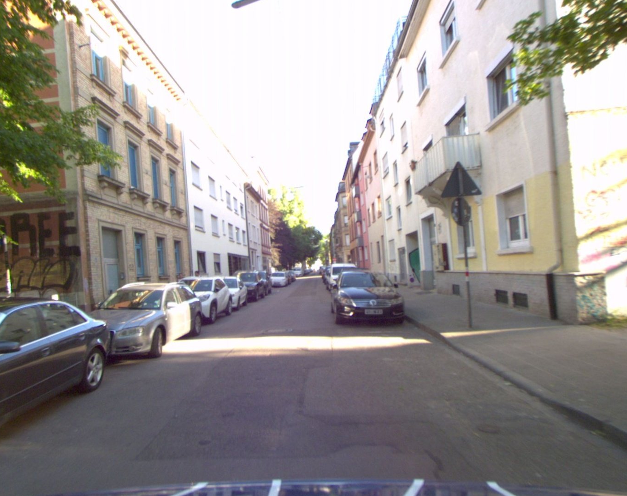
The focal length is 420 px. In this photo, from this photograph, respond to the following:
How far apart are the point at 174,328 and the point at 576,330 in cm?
793

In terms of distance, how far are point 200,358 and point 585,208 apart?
309 inches

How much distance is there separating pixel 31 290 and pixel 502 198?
13.9m

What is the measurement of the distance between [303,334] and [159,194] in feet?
41.4

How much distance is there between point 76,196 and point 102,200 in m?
1.17

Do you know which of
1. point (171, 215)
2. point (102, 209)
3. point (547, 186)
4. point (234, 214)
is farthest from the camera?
point (234, 214)

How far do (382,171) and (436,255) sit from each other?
13.9m

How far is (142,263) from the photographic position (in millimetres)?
17064

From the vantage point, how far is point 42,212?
12295mm

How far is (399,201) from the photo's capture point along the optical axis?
80.3 feet

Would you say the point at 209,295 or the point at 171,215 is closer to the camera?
the point at 209,295

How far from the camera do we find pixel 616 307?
8164 millimetres

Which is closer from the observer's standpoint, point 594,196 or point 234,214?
point 594,196

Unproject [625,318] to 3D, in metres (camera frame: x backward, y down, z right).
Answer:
(-8.17, 1.30, 5.64)

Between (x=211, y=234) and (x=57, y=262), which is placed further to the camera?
(x=211, y=234)

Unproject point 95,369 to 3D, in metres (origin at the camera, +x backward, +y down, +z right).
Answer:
(-5.92, 1.81, -3.28)

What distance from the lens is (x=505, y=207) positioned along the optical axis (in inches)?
457

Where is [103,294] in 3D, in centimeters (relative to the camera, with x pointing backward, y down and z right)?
(-1323, 153, -698)

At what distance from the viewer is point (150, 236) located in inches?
692

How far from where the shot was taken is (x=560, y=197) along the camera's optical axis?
8.76 metres

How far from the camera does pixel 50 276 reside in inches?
482

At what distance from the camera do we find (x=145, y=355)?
25.0 ft

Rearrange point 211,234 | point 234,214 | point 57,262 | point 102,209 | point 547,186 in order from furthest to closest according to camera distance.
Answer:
point 234,214
point 211,234
point 102,209
point 57,262
point 547,186
